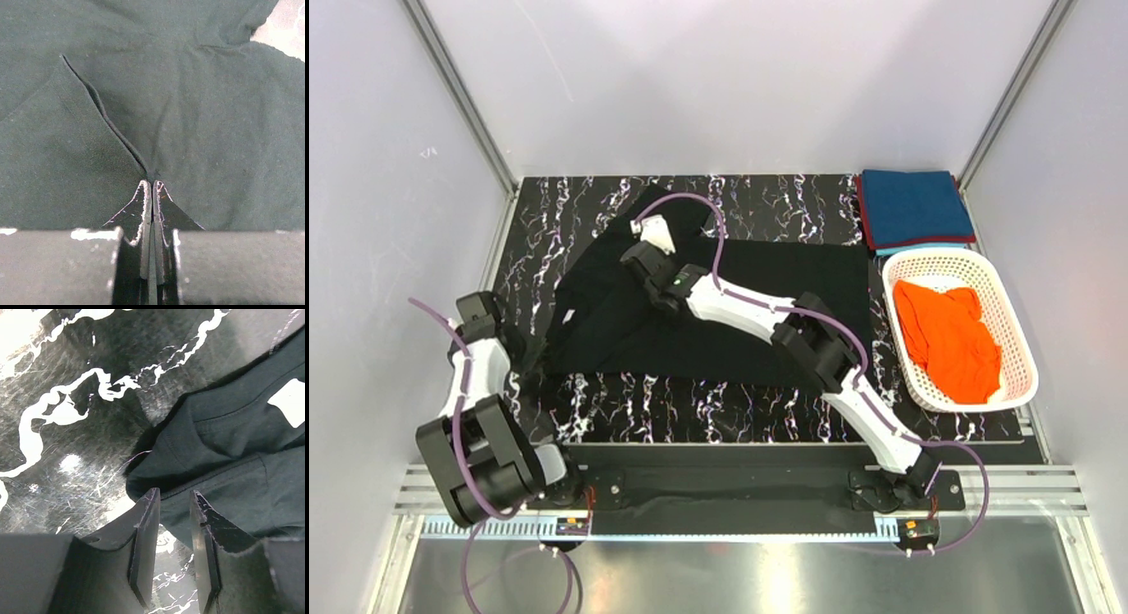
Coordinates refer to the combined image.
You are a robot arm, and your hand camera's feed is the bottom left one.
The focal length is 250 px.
gripper lateral delta to the black cloth at (304, 468):
right 11.0 centimeters
the white label at (294, 402) L/R of the fingertips:
right
forward fingertip travel left to the white label at (294, 402):
7.4 centimeters
the black cloth at (304, 468) depth:
21.2 centimeters
